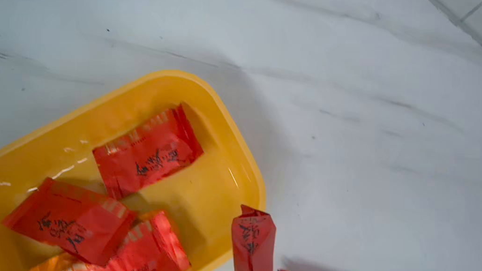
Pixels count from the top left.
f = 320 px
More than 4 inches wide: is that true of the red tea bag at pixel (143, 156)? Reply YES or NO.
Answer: NO
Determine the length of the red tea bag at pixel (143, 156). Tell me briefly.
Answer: Approximately 3.7 inches.
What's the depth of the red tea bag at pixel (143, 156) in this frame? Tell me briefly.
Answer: It's 11.7 inches away.
